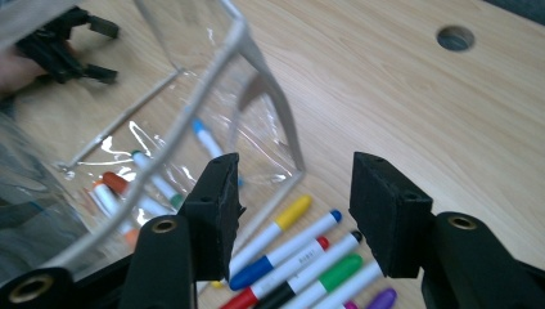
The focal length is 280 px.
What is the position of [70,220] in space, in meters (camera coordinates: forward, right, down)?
(0.365, -0.266, 0.087)

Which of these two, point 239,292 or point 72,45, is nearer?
point 239,292

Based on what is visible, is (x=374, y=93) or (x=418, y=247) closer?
(x=418, y=247)

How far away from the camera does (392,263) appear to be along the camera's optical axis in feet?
0.247

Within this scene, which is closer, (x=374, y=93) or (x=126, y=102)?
(x=374, y=93)

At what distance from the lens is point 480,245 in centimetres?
6.0

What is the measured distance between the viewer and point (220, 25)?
44.3 cm

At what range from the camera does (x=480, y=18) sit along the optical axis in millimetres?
395

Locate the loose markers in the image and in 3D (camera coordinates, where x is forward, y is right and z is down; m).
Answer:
[302,256], at (0.280, 0.031, 0.102)

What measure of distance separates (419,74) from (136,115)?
0.388m

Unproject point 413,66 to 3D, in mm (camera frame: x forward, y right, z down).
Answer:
(374, 190, -118)

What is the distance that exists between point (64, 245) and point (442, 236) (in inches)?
17.05

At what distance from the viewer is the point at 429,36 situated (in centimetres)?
39.1

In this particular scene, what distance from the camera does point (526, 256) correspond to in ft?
0.894

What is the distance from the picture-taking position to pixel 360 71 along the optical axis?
0.379m

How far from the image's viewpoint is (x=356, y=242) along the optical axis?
0.929 ft

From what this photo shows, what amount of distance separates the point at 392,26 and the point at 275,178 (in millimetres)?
285

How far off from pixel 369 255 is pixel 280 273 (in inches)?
3.68
